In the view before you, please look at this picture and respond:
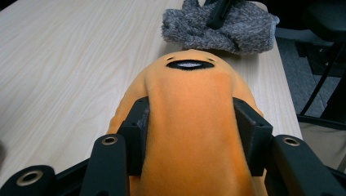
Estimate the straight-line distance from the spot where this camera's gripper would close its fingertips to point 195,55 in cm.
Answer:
6.2

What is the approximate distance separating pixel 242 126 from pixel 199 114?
0.067ft

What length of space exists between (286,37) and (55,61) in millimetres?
1490

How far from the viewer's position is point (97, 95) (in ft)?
0.790

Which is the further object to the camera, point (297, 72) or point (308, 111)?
point (297, 72)

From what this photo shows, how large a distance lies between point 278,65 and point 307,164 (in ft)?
0.801

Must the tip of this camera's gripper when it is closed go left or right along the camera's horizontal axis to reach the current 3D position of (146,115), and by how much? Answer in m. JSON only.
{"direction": "left", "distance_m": 0.023}

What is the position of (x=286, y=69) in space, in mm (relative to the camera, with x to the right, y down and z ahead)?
(738, -184, 1142)

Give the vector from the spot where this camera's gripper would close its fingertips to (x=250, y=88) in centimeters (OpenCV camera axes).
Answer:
(9.4, -2.0, 12.1)

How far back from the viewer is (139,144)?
7.6cm

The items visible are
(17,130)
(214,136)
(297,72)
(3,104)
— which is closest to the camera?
(214,136)

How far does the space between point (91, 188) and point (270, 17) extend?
28.4 cm

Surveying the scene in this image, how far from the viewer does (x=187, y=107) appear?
0.088m

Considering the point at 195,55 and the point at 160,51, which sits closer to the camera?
the point at 195,55

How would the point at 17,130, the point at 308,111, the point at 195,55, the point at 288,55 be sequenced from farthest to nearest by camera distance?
the point at 288,55 → the point at 308,111 → the point at 17,130 → the point at 195,55

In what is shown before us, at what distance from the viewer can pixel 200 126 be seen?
8.3cm

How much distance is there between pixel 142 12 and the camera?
0.374 meters

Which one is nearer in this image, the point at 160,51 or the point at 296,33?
the point at 160,51

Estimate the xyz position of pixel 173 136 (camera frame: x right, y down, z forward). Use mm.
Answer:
(0, 18, 82)

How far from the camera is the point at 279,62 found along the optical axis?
10.40 inches

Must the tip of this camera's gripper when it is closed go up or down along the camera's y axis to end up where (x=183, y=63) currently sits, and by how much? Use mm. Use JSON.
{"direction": "up", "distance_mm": 33}

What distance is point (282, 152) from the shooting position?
0.204ft

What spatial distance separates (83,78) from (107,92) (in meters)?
0.051

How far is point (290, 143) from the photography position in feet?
0.223

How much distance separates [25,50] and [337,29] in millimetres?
493

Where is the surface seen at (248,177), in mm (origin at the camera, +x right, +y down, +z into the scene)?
(32, 34, 75)

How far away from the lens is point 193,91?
0.094 metres
